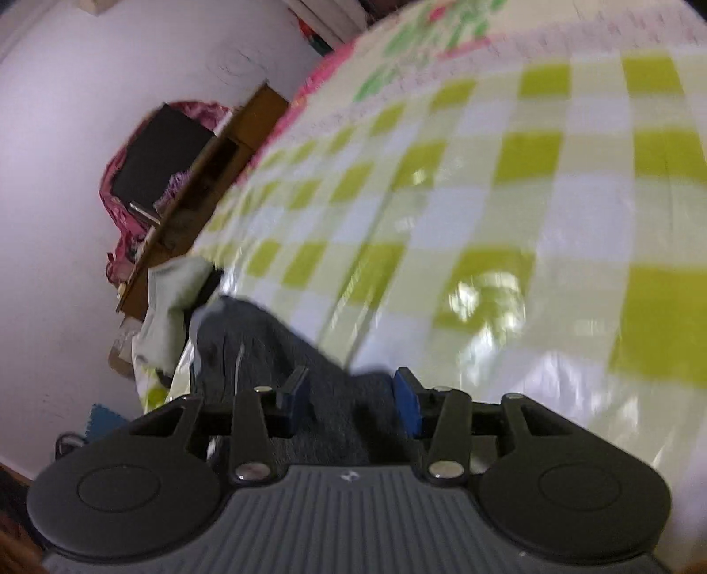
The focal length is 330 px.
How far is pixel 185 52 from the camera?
152.1cm

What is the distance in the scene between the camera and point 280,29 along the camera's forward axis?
5.968 ft

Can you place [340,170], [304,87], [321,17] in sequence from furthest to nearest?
[321,17]
[304,87]
[340,170]

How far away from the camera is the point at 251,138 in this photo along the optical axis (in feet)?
4.84

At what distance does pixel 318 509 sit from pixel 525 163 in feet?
0.81

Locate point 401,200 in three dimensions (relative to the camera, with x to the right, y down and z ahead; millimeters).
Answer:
(47, -90, 289)

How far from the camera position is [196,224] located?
144.0 cm

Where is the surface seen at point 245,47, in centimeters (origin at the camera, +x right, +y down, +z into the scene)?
(-75.1, -179.3, 173.7)

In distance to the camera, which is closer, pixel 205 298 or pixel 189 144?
pixel 205 298

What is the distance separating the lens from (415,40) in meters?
0.52

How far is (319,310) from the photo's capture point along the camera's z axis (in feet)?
0.98

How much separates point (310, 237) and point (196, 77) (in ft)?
6.91

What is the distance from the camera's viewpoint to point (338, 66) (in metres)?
0.92

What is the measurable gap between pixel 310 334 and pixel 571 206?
23.3 centimetres

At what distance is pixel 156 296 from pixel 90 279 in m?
1.44

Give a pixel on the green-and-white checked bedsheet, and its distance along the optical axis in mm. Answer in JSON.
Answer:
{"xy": [508, 212], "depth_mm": 197}

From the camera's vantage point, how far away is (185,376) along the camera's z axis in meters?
0.45

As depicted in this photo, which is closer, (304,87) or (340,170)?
(340,170)
